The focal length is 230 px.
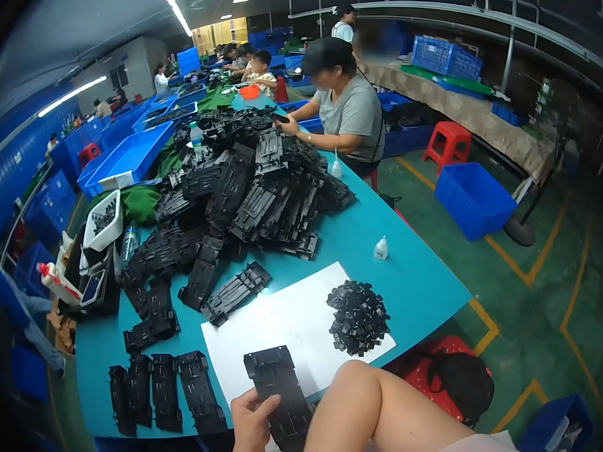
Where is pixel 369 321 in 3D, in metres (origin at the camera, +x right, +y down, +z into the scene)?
(0.143, 0.207, 0.458)

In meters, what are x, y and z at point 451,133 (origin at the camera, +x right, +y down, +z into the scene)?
(1.292, -0.816, 1.602)

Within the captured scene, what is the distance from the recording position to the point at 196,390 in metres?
0.364

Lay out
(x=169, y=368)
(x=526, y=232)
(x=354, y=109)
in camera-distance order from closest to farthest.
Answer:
(x=169, y=368)
(x=354, y=109)
(x=526, y=232)

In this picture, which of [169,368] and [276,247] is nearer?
[169,368]

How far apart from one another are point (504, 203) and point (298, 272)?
180.6 cm

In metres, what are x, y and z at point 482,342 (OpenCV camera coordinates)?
(1.043, 0.705, 0.932)

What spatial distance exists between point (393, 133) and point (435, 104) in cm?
71.2

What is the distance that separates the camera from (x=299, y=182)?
1.936 feet

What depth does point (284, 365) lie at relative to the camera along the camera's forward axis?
12.31 inches

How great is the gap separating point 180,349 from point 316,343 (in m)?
0.322

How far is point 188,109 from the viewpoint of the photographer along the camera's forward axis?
4.613ft

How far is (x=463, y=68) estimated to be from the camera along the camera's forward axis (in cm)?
180.9

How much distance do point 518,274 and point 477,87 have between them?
1.789m

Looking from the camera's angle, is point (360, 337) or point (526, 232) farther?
point (526, 232)

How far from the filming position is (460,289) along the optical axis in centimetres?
46.8

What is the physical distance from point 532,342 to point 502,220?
3.306 feet

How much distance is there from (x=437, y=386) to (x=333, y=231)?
0.592m

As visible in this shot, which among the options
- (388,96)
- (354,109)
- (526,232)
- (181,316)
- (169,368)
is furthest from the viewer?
(388,96)

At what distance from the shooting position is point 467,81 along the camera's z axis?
1.542 m

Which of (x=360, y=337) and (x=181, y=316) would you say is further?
(x=181, y=316)

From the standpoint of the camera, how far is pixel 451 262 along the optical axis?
130.7 centimetres

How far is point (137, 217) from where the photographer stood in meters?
0.698
